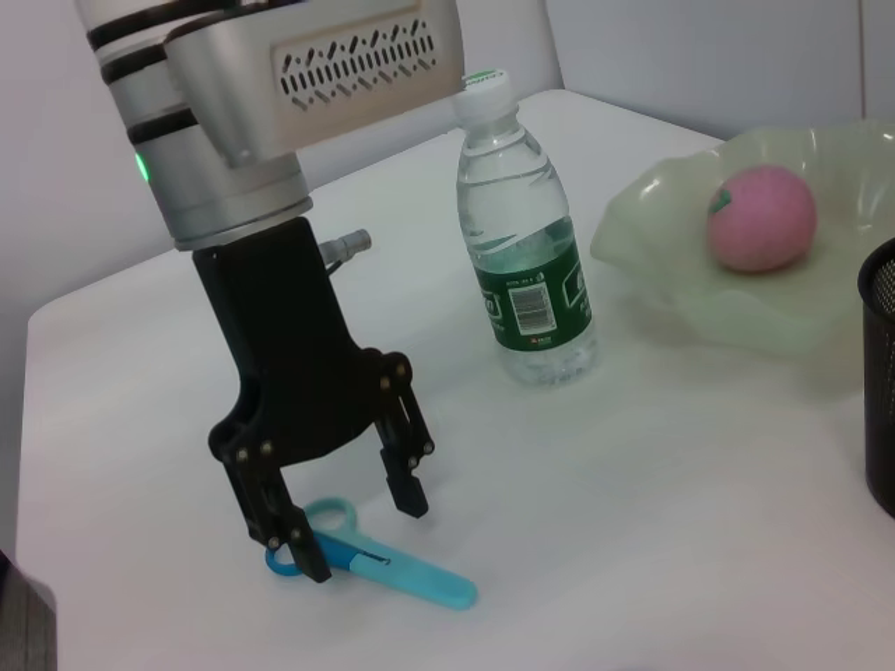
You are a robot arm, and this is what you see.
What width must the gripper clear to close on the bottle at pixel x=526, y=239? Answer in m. ~0.059m
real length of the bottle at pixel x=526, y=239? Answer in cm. ~17.9cm
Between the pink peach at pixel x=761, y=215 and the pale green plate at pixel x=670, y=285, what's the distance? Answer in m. ~0.068m
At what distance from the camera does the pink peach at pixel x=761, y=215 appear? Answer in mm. ~503mm
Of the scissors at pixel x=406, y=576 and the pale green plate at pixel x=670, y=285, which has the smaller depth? the scissors
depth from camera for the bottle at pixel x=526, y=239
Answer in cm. ~44.7cm
